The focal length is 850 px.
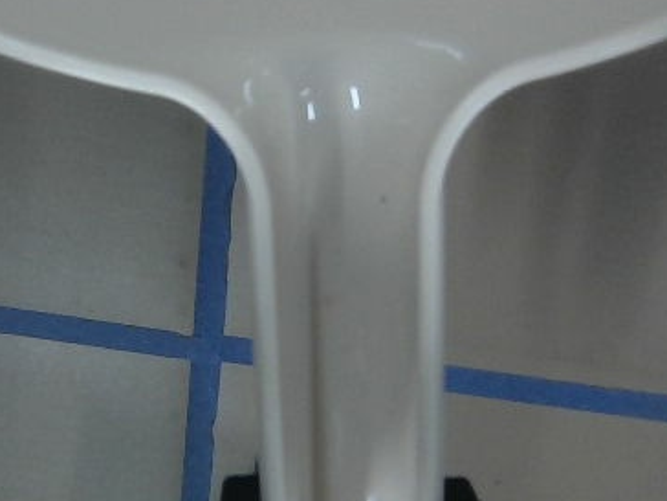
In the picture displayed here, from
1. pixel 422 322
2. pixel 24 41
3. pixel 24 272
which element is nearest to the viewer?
pixel 24 41

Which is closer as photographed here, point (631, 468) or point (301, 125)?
point (301, 125)

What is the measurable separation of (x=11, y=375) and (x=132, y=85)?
17.4 cm

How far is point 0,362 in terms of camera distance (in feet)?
0.900

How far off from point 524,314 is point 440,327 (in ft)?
0.091

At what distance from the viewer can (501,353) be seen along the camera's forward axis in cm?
26.7

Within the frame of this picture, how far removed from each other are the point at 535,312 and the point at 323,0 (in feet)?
0.452

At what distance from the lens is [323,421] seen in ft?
0.472

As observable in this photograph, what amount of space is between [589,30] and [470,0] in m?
0.025

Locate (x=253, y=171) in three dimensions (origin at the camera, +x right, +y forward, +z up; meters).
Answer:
(-0.013, 0.138, 0.013)

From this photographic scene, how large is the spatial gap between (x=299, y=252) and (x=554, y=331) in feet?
0.471

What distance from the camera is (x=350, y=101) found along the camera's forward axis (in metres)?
0.144

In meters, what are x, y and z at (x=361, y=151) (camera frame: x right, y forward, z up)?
(0.005, 0.143, 0.017)

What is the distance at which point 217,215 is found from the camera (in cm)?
25.1

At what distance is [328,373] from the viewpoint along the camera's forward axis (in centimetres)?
14.4

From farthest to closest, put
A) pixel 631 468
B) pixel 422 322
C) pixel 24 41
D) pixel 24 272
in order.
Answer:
pixel 631 468
pixel 24 272
pixel 422 322
pixel 24 41

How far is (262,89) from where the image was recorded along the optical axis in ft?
0.454

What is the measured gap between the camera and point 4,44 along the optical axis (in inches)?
4.98

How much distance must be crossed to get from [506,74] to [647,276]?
0.138 metres

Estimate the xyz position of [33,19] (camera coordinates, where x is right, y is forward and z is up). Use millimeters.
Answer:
(-48, 132, 37)

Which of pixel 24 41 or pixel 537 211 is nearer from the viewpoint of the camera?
pixel 24 41

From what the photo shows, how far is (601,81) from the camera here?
0.232 metres

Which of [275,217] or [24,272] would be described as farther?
[24,272]
